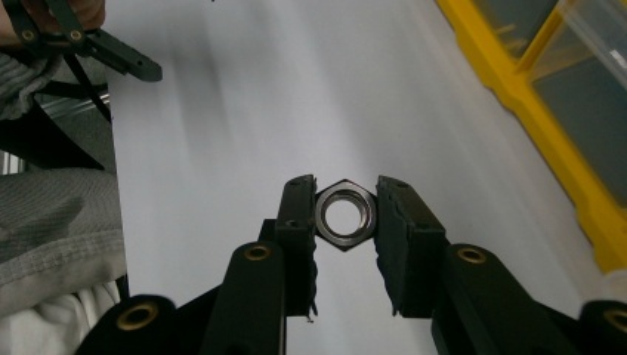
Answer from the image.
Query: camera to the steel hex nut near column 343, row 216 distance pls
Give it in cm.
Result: Estimated at 24.2 centimeters.
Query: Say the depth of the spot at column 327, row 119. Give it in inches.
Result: Close to 10.8 inches.
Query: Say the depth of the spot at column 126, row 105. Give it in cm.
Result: Estimated at 31.7 centimeters.
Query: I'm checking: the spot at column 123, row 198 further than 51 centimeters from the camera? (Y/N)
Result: N
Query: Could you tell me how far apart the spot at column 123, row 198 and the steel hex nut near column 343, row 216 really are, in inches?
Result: approx 7.6 inches
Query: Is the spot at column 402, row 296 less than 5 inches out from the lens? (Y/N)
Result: Y
